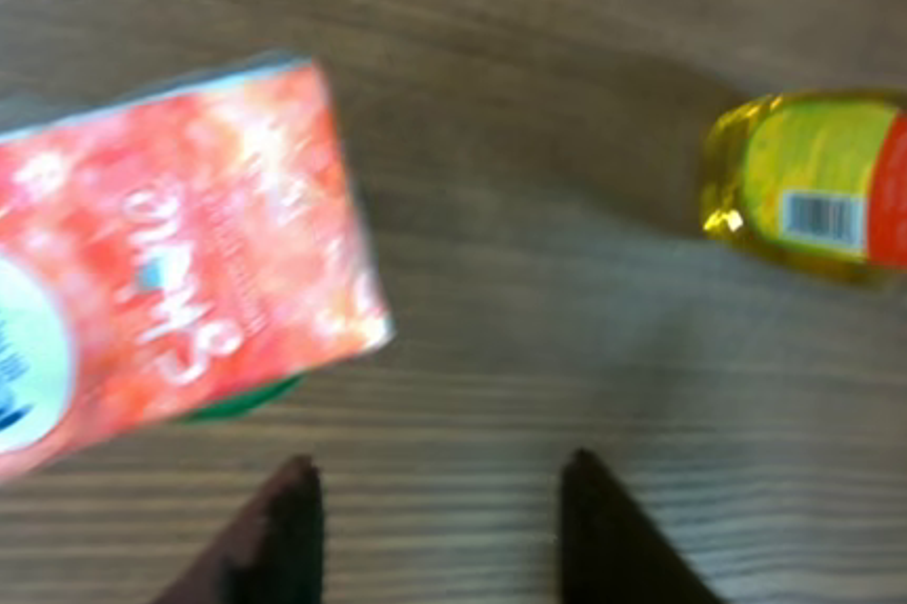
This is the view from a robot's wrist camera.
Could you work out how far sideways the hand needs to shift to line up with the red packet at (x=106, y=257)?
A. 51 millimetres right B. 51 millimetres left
B. 51 millimetres left
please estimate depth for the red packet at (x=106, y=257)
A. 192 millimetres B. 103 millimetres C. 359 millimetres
B. 103 millimetres
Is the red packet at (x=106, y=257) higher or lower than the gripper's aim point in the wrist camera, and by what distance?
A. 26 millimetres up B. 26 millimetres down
A. 26 millimetres up
